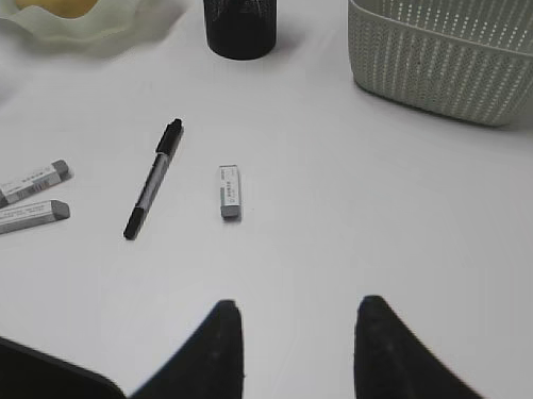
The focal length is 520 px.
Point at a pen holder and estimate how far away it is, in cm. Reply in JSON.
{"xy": [239, 21], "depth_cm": 53.0}
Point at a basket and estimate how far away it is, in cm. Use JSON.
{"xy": [460, 50], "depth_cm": 44.2}
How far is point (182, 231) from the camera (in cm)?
40.7
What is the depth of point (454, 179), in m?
0.46
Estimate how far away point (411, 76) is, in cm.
48.2
